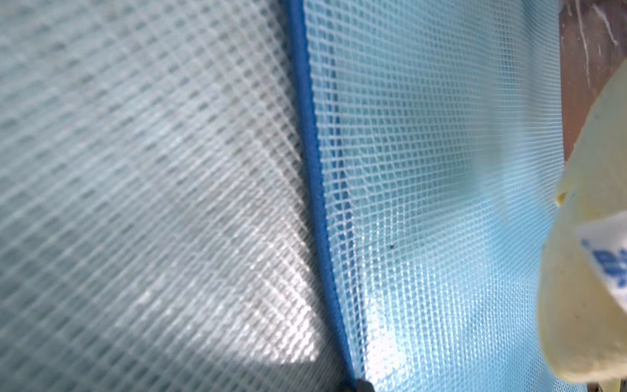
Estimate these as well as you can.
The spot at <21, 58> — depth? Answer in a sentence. The spot at <21, 58> appears at a camera distance of 5.6 cm.
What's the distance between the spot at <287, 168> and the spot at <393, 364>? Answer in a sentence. The actual distance between the spot at <287, 168> and the spot at <393, 364> is close to 7.6 cm.
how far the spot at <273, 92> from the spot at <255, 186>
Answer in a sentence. In the real scene, the spot at <273, 92> and the spot at <255, 186> are separated by 2.1 cm, point to point.
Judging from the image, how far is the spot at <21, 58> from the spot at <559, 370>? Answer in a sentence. Going straight from the spot at <21, 58> to the spot at <559, 370> covers 14.6 cm.
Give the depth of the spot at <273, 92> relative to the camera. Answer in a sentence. The spot at <273, 92> lies at roughly 7.7 cm from the camera.
